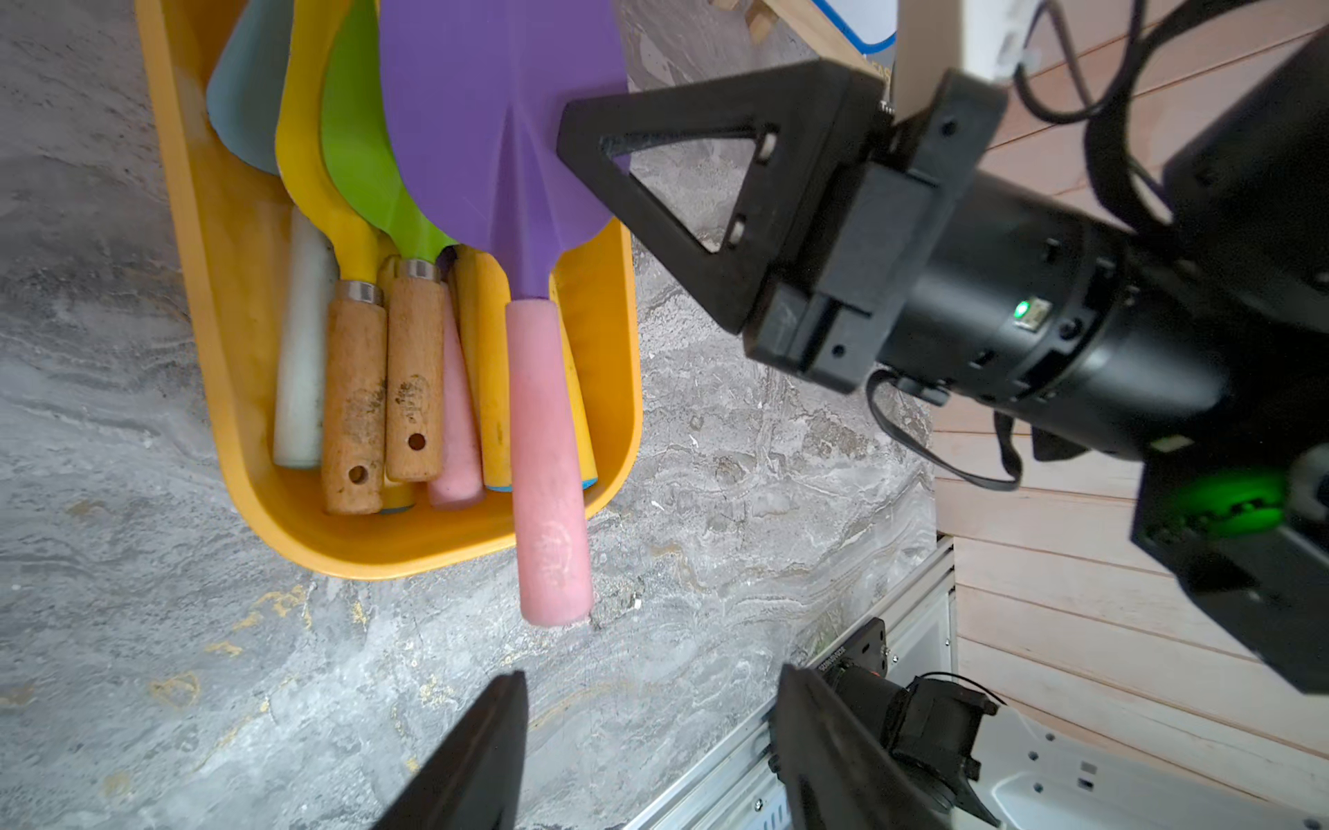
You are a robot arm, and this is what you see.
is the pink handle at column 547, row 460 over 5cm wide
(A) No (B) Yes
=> (A) No
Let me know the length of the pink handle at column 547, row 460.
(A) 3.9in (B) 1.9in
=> (A) 3.9in
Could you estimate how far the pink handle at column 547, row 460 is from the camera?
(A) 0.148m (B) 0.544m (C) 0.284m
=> (A) 0.148m
